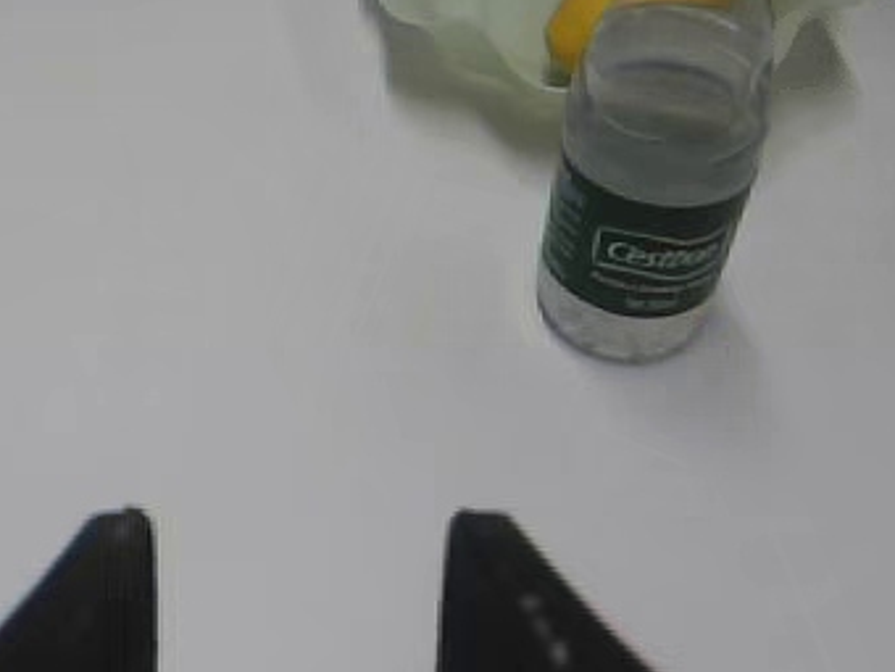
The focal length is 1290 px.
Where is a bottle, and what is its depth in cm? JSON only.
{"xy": [667, 109], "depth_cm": 37.4}
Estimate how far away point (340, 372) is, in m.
0.447
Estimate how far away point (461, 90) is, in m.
0.551
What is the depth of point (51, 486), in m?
0.417
